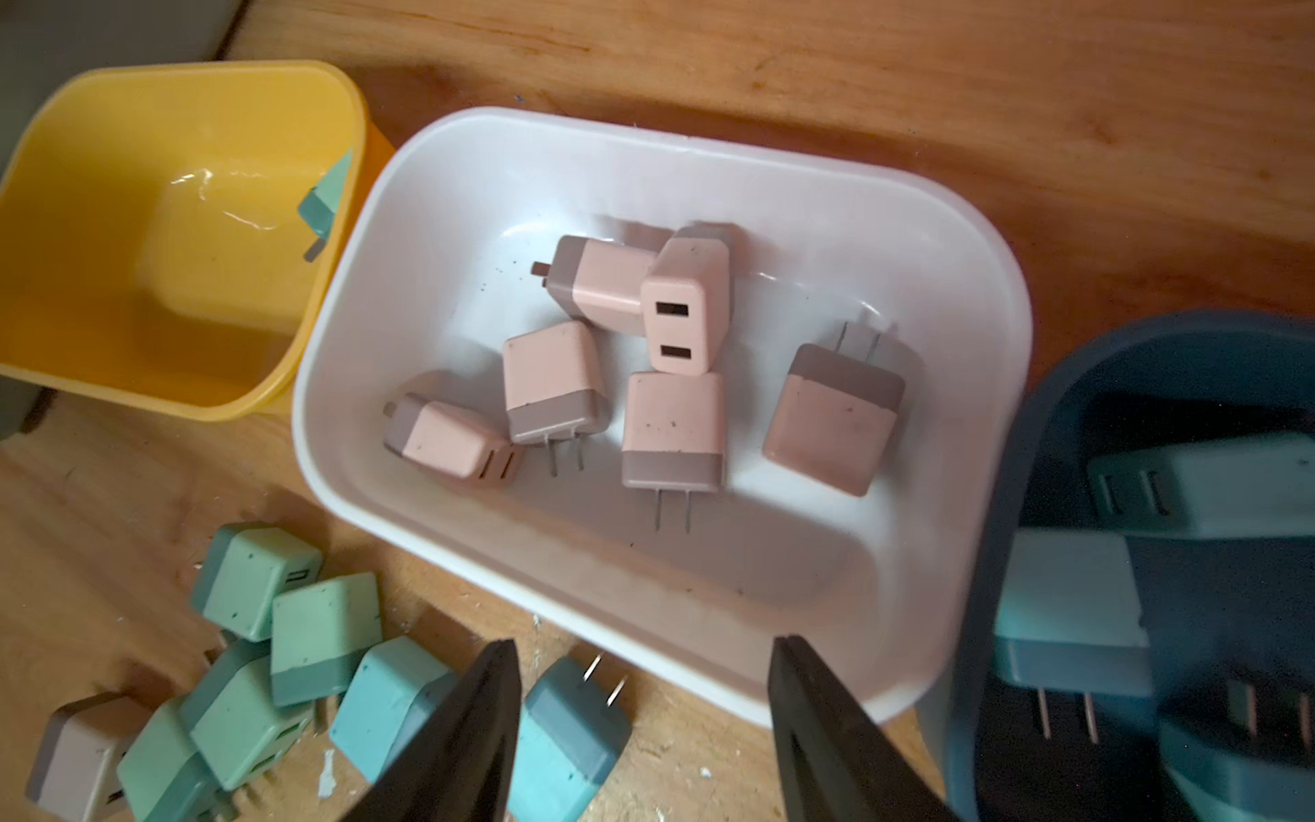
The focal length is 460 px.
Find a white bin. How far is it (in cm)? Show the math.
Pixel: (860, 244)
Edge pixels: (322, 311), (990, 490)
Apparent span = sqrt((990 - 322)^2 + (490 - 311)^2) = 692 px
Real span ≈ 24.3 cm
Distance = focal length * real span / apparent span = 460 * 24.3 / 692 = 16.2 cm
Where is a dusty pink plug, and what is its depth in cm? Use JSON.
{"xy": [435, 435], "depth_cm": 19.2}
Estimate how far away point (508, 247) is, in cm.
25.0
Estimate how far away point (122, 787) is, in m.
0.217
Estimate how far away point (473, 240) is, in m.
0.241
